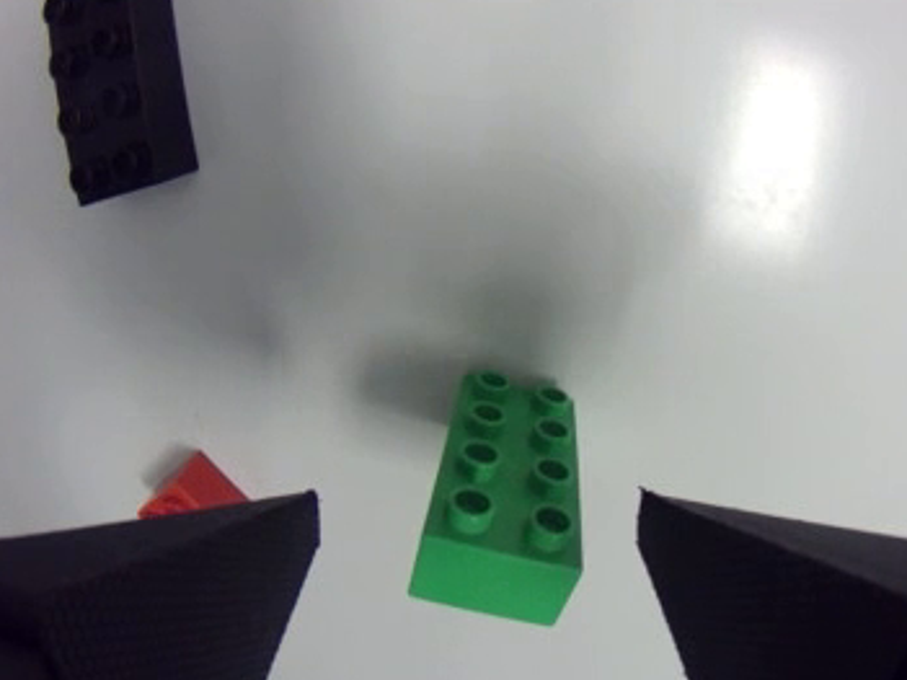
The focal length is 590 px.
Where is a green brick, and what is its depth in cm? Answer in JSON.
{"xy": [500, 549], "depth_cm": 10.5}
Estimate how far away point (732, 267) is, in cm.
13.8
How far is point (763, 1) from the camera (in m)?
0.107
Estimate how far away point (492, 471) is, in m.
0.119
